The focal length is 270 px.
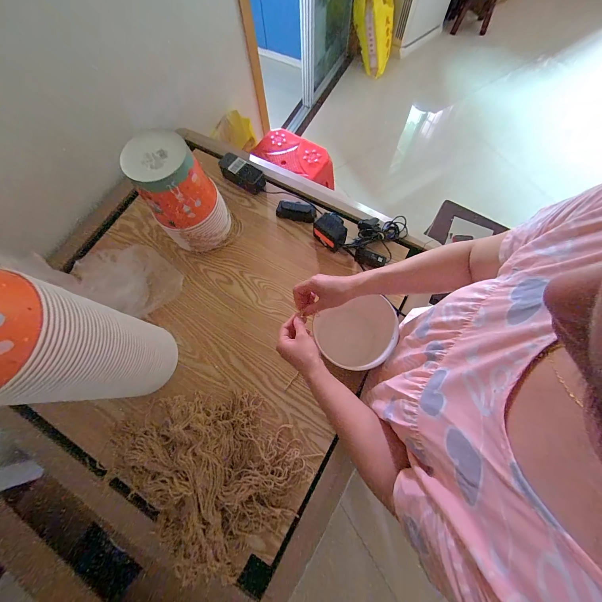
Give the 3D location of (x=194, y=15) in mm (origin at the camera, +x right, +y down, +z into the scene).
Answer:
(-386, -1031, 961)

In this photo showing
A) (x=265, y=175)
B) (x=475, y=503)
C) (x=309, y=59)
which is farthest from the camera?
(x=309, y=59)

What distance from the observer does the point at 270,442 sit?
556mm

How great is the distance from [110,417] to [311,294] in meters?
0.528

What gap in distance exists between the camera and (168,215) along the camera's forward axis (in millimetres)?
564

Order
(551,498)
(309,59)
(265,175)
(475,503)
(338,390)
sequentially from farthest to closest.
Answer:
(309,59) > (265,175) > (338,390) > (475,503) > (551,498)

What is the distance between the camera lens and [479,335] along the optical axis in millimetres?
286

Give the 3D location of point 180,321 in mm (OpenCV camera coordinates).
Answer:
(-293, 51, 648)

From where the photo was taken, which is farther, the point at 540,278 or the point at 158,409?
the point at 158,409

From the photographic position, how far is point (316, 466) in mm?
547

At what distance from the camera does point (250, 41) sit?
112.4cm

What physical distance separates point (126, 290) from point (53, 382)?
275 mm

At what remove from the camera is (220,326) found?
0.648m

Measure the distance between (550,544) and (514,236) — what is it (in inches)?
12.22

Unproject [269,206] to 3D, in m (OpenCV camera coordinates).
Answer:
(-0.089, -0.263, 0.739)

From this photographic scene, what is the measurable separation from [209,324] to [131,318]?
0.544 ft

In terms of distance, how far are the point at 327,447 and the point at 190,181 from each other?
24.45 inches

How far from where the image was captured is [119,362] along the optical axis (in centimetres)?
47.2

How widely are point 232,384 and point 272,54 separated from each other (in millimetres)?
2394

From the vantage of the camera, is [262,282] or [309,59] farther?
[309,59]

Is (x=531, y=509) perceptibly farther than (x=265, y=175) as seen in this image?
No

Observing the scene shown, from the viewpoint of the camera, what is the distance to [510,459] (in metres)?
0.203

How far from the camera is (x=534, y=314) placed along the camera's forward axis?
0.243 m
